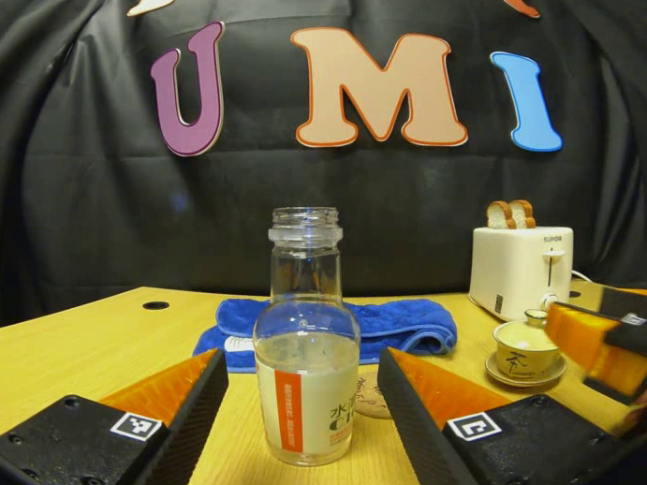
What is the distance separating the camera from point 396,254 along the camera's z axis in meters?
0.61

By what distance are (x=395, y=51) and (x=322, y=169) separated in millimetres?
348

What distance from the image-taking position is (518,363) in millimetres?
221

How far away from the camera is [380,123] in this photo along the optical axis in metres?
0.55

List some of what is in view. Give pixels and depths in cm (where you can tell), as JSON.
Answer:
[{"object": "coaster", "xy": [372, 397], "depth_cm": 26.5}, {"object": "table", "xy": [61, 350]}, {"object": "water bottle", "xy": [305, 350]}]

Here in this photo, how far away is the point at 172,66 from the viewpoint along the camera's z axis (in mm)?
563

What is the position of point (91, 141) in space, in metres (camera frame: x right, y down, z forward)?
(-0.641, -0.308, 0.601)

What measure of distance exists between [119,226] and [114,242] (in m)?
0.05

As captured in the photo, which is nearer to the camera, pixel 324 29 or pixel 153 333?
pixel 153 333

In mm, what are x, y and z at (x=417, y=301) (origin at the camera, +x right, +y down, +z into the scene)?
(152, 108, 460)

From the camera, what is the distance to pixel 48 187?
574mm

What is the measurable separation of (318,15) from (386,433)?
85.0 centimetres

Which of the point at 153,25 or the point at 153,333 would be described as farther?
the point at 153,25

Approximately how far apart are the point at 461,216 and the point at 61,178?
104.0cm

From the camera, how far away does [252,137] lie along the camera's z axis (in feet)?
1.89

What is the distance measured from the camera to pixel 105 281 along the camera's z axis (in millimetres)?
650

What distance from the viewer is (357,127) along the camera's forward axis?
556 mm
